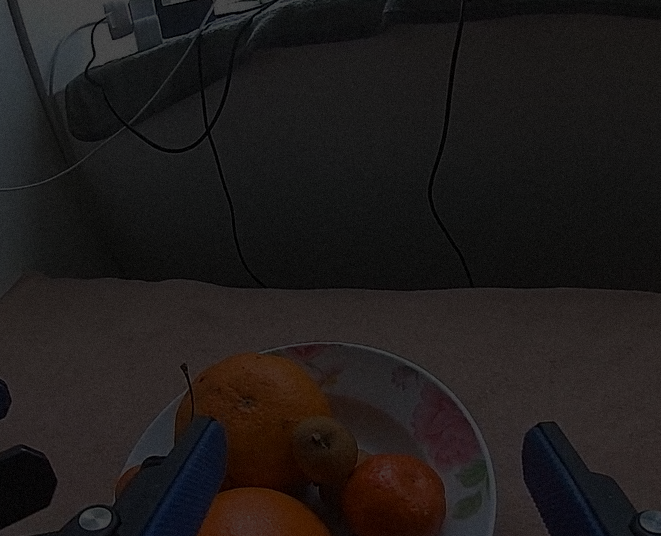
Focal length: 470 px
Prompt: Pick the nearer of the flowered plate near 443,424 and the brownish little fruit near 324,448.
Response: the brownish little fruit

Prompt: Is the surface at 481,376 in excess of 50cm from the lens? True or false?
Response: false

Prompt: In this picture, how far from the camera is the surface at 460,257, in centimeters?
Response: ~44.1cm

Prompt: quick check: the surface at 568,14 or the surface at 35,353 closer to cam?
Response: the surface at 568,14

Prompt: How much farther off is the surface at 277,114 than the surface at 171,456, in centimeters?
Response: ~32.5cm

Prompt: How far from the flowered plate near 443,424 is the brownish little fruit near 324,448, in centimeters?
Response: ~6.2cm

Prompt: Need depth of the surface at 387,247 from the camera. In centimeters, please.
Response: ~46.1cm

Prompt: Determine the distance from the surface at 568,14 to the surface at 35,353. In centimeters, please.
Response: ~54.2cm

